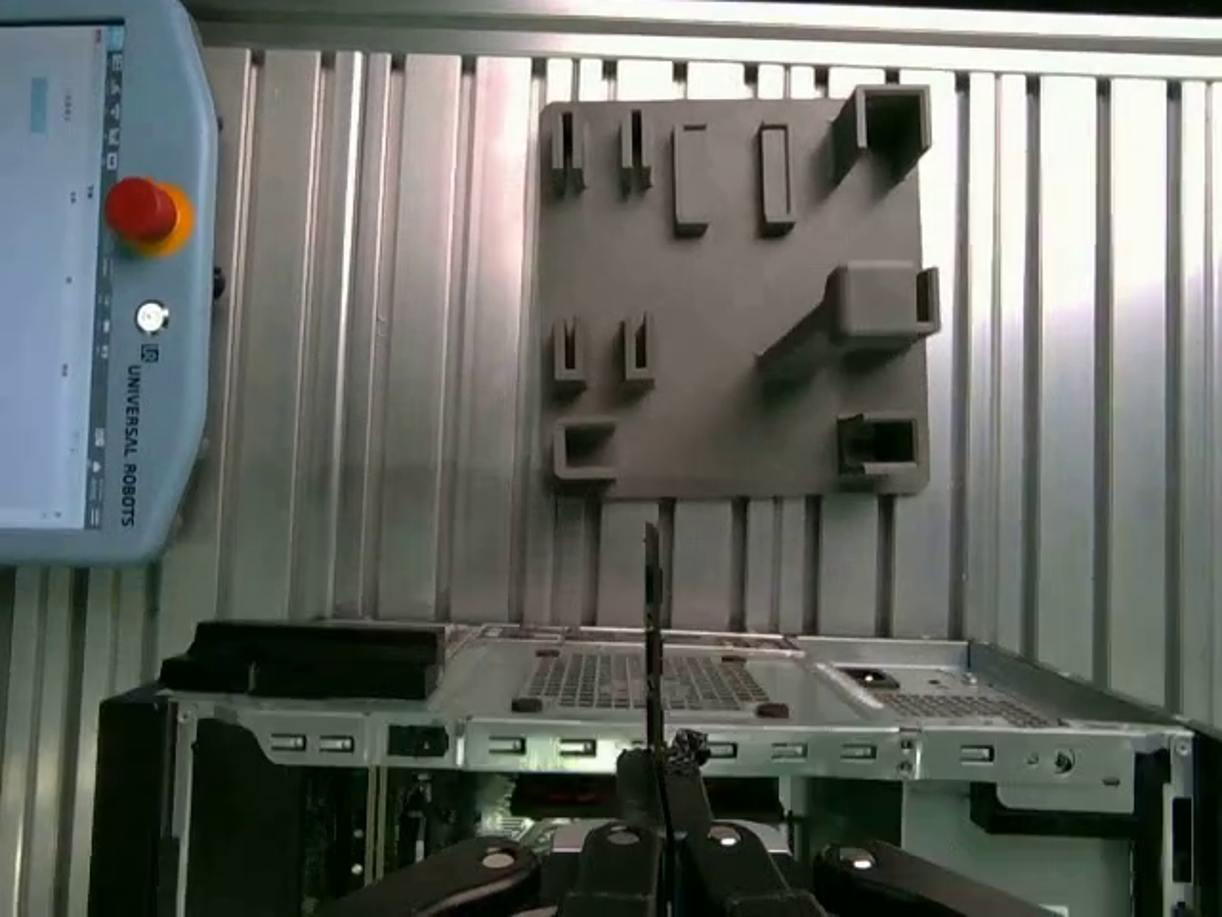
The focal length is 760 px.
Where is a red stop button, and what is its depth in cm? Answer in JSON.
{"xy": [142, 214], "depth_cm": 35.3}
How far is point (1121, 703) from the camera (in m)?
0.28
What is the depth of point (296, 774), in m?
0.38
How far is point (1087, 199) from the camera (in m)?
0.42
